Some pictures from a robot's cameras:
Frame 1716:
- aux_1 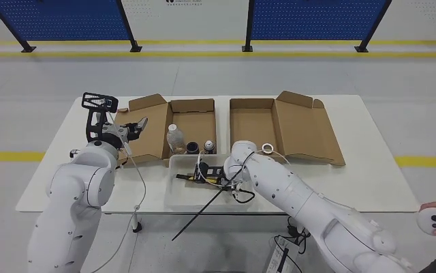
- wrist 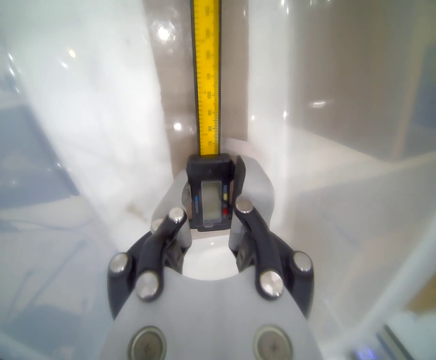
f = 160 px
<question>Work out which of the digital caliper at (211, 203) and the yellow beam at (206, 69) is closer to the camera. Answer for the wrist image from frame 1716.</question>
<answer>The yellow beam</answer>
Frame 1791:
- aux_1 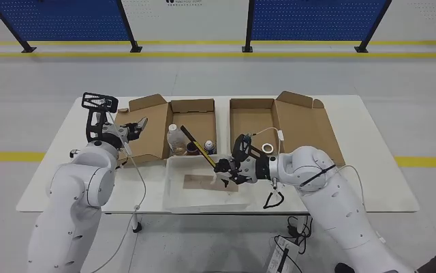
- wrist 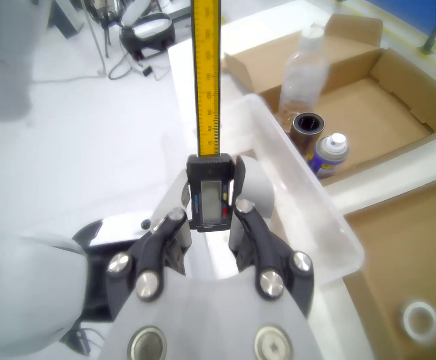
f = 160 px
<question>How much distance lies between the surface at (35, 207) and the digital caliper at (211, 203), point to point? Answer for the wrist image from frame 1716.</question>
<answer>4.4 inches</answer>
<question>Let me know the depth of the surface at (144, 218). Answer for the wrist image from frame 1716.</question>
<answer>5.9 inches</answer>
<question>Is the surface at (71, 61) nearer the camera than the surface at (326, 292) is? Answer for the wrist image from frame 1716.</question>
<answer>Yes</answer>
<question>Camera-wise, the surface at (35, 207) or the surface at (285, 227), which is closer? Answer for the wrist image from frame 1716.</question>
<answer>The surface at (35, 207)</answer>
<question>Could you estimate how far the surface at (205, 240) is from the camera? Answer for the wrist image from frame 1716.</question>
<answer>6.9 inches</answer>
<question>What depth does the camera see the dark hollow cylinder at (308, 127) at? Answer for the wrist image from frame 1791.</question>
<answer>11.4 inches</answer>
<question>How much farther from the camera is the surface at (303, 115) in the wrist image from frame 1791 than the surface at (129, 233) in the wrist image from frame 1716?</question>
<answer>5.0 inches</answer>
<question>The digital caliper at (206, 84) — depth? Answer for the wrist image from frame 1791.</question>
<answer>3.6 inches</answer>
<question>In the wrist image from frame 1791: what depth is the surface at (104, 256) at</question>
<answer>29.4 inches</answer>
